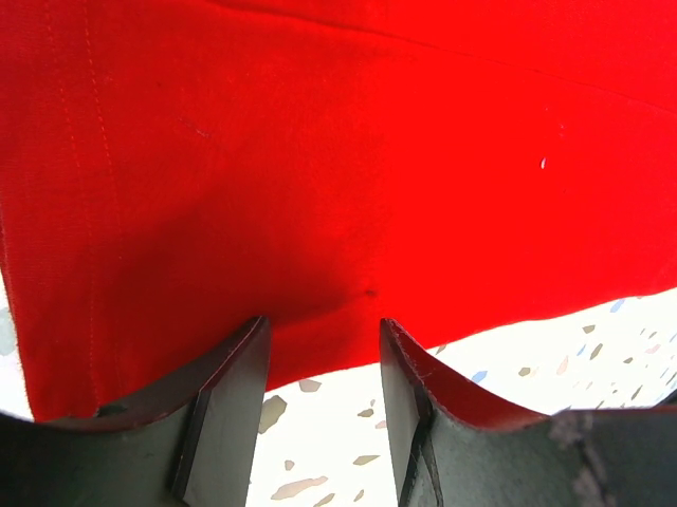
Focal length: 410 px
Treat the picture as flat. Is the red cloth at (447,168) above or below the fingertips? In the picture, the red cloth at (447,168) is above the fingertips.
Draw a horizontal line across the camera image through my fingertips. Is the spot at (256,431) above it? No.
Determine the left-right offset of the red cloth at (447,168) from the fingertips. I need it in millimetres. 47 millimetres to the right to line up with the red cloth at (447,168).
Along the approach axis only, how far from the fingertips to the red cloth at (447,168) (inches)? About 1.9 inches.
